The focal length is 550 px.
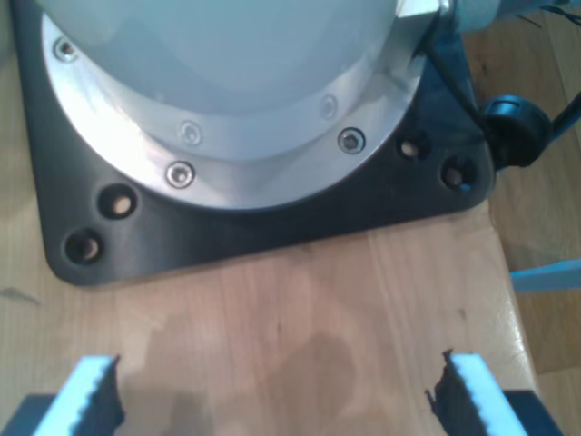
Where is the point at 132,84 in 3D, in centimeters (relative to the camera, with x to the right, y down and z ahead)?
(-2.8, -2.4, 9.9)

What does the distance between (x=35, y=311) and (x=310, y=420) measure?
0.306 feet

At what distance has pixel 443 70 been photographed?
6.39 inches

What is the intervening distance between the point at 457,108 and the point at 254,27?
0.13 m

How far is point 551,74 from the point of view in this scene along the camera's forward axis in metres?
1.04

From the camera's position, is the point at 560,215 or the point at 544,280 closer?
the point at 544,280

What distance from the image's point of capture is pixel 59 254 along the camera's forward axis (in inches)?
6.89

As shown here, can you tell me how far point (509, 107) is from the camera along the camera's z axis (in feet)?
0.60

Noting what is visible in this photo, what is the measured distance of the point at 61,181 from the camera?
0.18m

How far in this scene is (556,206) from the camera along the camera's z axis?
99.1 cm

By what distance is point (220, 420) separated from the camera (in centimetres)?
17.4

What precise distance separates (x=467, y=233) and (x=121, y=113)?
0.12 metres

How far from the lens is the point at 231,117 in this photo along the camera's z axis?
0.11m

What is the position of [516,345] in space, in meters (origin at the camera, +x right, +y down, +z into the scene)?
(0.072, 0.040, 0.179)

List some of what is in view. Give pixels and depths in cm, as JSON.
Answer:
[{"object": "black plate", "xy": [273, 228], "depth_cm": 16.7}]

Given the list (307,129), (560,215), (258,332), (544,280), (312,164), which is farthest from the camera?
(560,215)

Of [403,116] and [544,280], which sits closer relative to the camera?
[403,116]

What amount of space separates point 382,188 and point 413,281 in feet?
0.10
